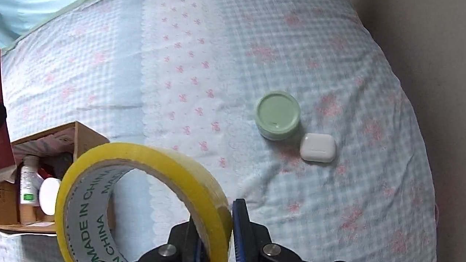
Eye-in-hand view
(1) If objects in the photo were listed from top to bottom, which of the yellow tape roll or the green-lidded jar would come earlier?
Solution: the green-lidded jar
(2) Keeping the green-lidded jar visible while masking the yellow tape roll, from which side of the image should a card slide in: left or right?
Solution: left
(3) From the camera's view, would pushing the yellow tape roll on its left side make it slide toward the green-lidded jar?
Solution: yes
